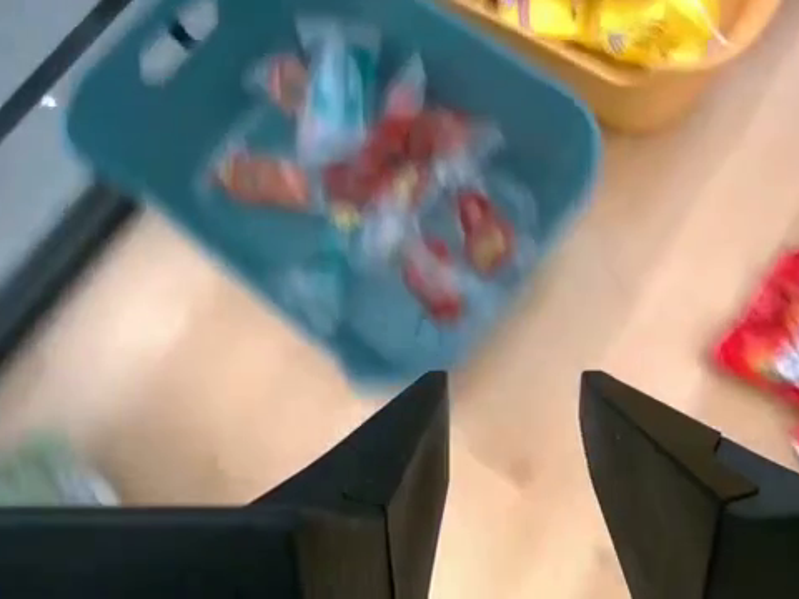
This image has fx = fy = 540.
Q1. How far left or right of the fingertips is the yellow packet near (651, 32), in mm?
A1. right 81mm

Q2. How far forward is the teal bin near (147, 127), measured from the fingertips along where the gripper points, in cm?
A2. around 17.0cm

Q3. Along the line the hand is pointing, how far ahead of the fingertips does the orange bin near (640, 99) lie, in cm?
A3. around 17.7cm

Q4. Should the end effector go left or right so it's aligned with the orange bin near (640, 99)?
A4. right

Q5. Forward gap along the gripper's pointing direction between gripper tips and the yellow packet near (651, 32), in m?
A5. around 0.209m

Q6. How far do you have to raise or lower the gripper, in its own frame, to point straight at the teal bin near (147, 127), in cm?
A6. up 4.8cm

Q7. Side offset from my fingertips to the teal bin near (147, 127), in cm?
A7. left 16.5cm

